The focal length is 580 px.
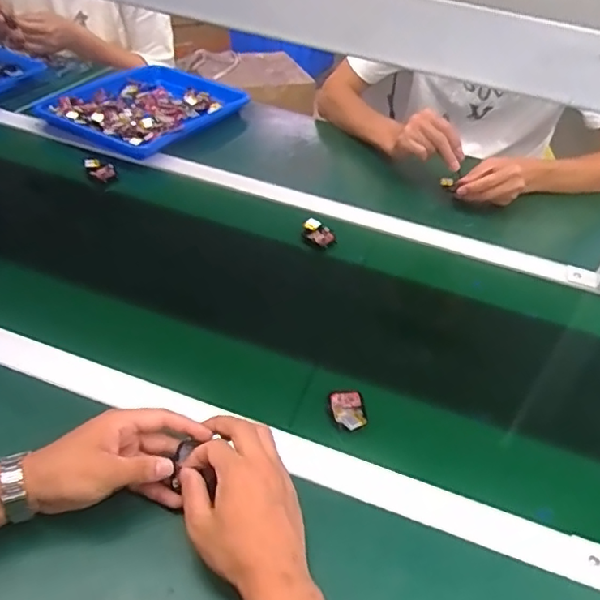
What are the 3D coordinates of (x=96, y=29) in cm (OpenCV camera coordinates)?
(-43.8, -58.4, 125.0)

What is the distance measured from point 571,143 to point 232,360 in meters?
0.951

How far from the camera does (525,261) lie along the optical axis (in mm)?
841

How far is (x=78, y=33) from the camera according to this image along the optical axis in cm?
116.8

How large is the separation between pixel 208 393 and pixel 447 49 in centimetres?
39.4

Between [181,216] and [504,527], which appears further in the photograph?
[181,216]

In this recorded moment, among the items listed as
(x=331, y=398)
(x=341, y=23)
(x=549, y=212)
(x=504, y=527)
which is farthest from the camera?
(x=549, y=212)

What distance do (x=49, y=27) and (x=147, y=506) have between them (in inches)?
39.75

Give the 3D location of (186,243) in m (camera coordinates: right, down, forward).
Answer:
(-0.182, -0.091, 0.931)

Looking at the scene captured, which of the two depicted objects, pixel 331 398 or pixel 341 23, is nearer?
pixel 341 23

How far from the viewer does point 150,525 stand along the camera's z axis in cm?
48.1

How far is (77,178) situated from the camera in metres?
0.891

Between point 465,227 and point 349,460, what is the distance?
0.477 m

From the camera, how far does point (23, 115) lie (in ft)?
3.189

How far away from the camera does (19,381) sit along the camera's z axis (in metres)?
0.571

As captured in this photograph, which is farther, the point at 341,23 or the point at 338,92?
the point at 338,92

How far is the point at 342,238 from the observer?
32.19 inches

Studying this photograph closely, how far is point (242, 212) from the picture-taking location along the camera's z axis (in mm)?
865

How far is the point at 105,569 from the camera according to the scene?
17.77 inches

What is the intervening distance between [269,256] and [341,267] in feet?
0.362

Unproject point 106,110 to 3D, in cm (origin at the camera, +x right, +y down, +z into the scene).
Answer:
(-32.8, -32.1, 98.3)

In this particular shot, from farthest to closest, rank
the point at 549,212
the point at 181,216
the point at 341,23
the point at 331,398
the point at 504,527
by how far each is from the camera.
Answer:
the point at 549,212
the point at 181,216
the point at 331,398
the point at 504,527
the point at 341,23

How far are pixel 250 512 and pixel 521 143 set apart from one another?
3.117 feet
